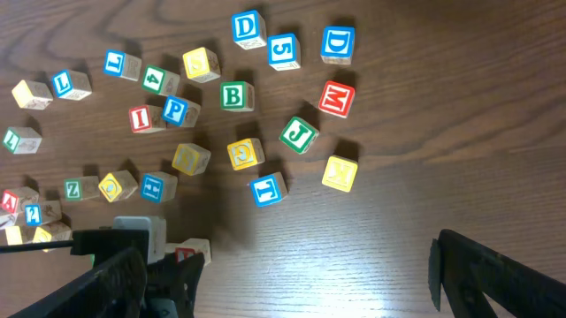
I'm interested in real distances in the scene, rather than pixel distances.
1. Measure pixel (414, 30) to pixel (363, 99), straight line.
3.4 inches
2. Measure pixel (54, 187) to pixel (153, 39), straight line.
11.1 inches
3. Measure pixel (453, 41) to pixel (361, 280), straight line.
10.7 inches
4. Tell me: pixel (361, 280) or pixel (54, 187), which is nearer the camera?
pixel (361, 280)
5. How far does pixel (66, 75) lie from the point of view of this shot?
15.1 inches
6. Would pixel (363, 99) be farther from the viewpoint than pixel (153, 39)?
no
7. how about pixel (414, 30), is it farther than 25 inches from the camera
no
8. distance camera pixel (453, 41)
11.2 inches
